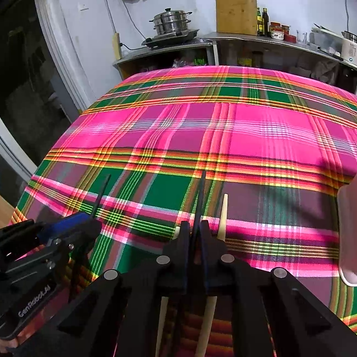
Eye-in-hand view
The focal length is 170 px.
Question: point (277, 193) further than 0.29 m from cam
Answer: no

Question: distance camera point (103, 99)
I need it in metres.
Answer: roughly 0.363 m

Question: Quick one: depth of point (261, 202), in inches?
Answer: roughly 4.9 in

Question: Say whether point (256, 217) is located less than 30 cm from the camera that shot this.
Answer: yes

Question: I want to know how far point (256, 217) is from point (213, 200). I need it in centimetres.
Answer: roughly 3.8 cm

